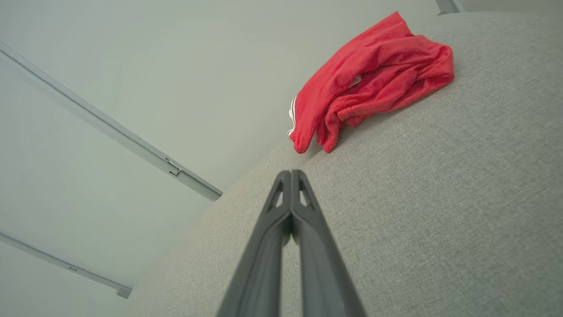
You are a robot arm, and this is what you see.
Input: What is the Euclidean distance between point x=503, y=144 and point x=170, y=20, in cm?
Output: It's about 72.5 cm.
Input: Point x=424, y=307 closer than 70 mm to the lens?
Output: No
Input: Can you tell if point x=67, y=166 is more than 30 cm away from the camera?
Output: Yes
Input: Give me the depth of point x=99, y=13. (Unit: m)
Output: Looks like 0.588 m.
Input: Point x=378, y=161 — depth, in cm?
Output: That's 24.5 cm.
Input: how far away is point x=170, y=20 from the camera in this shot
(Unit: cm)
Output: About 60.2 cm from the camera.
